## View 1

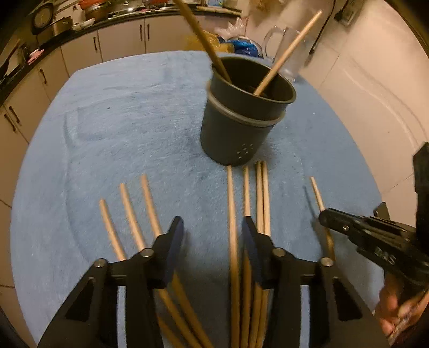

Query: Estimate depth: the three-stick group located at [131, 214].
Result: 14.6 centimetres
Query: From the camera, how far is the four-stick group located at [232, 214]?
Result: 16.3 centimetres
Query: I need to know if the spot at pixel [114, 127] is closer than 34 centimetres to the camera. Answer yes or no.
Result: yes
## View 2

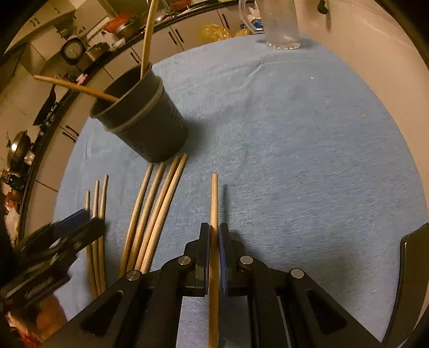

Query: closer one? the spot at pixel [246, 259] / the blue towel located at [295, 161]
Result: the spot at pixel [246, 259]
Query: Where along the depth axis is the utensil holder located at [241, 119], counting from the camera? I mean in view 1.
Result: 12.9 centimetres
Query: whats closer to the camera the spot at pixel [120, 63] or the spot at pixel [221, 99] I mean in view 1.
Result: the spot at pixel [221, 99]
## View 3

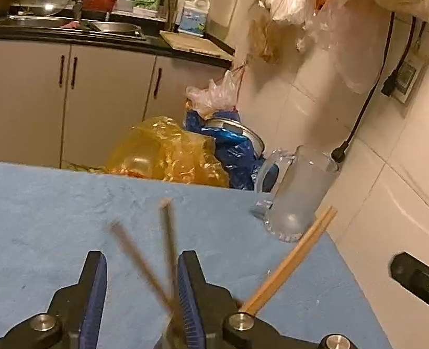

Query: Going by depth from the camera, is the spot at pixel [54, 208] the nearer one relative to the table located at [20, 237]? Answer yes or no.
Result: no
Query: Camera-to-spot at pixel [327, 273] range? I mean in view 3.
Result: 51.0 centimetres
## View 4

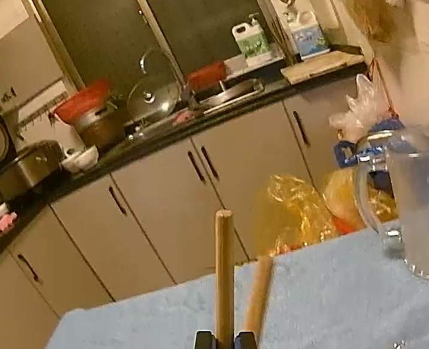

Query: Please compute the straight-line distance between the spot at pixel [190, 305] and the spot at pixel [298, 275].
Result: 15.4 centimetres
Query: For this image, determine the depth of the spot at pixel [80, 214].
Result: 154.6 centimetres
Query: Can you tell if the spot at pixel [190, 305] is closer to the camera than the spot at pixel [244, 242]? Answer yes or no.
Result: yes
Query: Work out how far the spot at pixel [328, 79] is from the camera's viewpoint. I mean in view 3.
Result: 82.7 centimetres
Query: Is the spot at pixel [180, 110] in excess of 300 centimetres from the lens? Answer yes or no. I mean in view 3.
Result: no
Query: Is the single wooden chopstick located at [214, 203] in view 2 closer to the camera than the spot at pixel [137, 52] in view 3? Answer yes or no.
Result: yes
